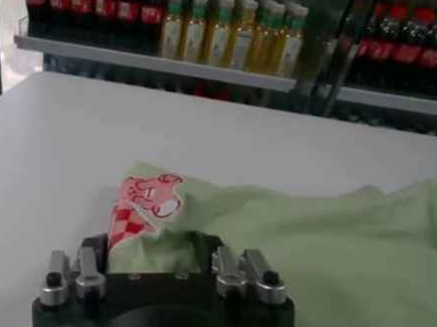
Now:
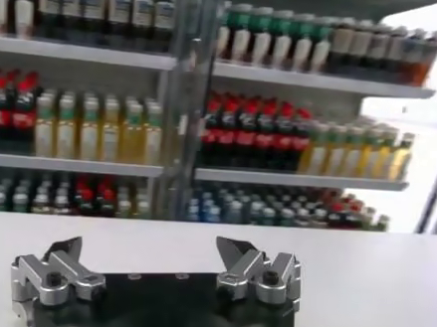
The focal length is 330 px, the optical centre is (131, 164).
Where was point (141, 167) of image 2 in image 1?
[272, 79]
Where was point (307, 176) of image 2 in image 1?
out of view
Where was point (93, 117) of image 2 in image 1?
[226, 17]
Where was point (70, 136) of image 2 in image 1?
[198, 37]
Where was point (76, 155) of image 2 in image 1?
[202, 59]
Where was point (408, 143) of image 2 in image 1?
out of view
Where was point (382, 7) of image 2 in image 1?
out of view
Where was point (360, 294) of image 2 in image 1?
out of view
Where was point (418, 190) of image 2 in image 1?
out of view
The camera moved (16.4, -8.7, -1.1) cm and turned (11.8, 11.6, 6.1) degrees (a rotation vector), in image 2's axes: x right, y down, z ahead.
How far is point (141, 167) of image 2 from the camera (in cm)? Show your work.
In image 1: (272, 79)
Lens distortion: small
With the camera's turn undone = (272, 79) rotated by (-11.8, -11.6, -6.1) degrees = (190, 142)
Disparity in x = 190 − 141 = 49 px
Pixels from centre = 190 − 131 = 59 px
Depth = (focal length × move right − pixels from centre × move ahead) / disparity = (330 × 16.4 − 59 × (-1.1)) / 49 = (5412 − (-64.9)) / 49 = 5476.9 / 49 = 111.8 cm
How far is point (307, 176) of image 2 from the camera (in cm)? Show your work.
In image 1: out of view, so can't triangulate
Depth ≈ 119.9 cm
